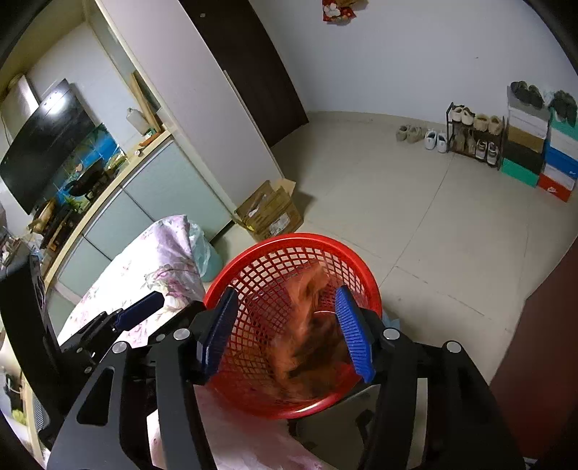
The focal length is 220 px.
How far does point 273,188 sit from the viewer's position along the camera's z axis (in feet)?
3.984

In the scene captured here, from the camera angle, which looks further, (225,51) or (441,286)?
(225,51)

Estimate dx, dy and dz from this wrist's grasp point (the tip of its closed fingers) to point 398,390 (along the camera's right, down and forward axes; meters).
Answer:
(0.032, 0.009, -0.081)

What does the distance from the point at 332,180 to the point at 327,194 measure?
0.127m

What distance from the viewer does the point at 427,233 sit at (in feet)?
2.905

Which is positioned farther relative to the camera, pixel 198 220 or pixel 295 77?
pixel 295 77

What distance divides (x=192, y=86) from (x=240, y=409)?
105.0cm

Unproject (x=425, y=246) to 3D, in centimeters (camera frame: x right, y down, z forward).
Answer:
(61.7, 4.2, 85.4)

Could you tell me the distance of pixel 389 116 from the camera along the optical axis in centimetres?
152.0

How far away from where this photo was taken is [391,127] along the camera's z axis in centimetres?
152.9

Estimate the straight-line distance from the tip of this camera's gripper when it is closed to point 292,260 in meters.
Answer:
0.163

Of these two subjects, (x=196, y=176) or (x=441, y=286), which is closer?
(x=441, y=286)

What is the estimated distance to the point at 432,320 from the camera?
661mm

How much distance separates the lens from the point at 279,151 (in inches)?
76.98

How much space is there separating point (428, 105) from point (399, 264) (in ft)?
4.125

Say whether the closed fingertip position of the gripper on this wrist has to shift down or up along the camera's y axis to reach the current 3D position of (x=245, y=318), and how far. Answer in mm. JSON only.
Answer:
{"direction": "down", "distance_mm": 80}

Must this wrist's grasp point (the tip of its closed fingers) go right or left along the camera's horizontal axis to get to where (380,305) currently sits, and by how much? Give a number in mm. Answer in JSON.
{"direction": "right", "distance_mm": 81}

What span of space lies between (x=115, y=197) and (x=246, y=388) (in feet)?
3.868

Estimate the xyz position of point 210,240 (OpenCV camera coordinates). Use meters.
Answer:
(-0.508, 0.020, 1.428)

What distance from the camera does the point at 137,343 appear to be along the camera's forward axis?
0.233 metres

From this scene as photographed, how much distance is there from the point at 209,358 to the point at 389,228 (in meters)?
1.067

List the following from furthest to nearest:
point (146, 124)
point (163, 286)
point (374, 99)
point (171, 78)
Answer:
point (374, 99) → point (146, 124) → point (171, 78) → point (163, 286)

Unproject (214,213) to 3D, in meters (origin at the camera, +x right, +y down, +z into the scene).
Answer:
(-0.463, -0.153, 1.360)

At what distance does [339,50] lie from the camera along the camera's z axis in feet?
4.187

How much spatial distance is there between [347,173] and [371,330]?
141.5cm

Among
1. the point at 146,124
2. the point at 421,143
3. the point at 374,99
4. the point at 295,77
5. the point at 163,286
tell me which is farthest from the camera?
the point at 295,77

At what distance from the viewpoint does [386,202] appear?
43.20 inches
